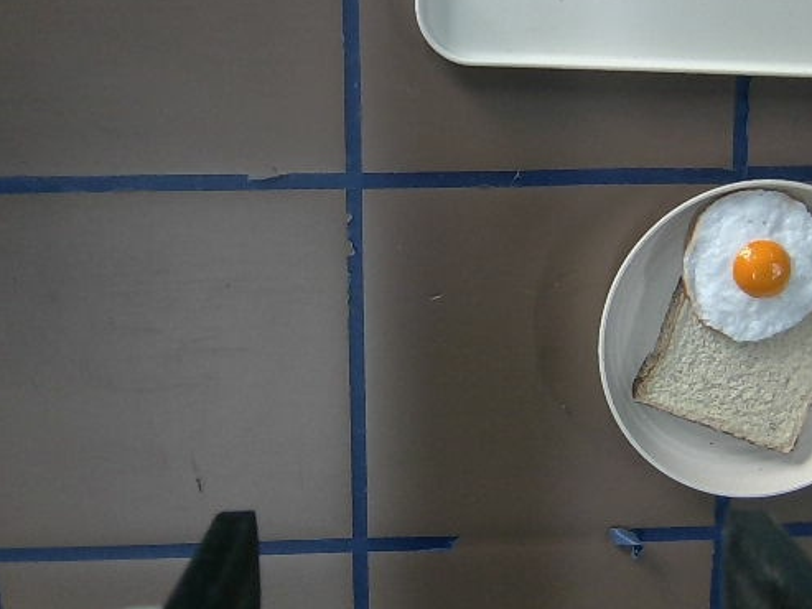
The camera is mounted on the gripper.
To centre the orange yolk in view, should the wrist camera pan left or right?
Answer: right
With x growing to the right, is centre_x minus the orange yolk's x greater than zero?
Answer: no
